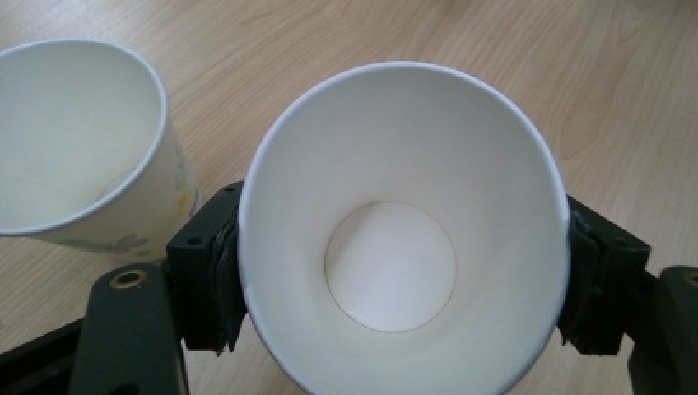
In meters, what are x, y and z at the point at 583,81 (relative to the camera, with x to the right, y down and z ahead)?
(0.165, -0.082, 0.249)

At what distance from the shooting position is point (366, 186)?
12.5 cm

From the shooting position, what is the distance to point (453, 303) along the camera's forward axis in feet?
0.360

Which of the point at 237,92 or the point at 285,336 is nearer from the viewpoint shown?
the point at 285,336

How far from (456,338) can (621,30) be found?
1.008 ft

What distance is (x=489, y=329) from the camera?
0.275 feet

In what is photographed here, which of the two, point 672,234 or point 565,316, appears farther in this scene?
point 672,234

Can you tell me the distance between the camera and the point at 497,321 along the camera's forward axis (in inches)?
3.30

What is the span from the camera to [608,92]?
0.811ft

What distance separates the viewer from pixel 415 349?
0.309 feet

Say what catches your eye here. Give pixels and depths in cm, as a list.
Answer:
- cup [404,204]: 13.5 cm

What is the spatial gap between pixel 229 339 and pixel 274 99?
6.78 inches

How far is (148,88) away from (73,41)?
2.9 centimetres

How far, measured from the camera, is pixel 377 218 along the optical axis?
0.441 ft

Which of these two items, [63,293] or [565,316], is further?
[63,293]

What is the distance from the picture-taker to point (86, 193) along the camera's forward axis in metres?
0.175

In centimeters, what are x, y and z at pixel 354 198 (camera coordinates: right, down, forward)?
(0.2, 0.0, 12.8)
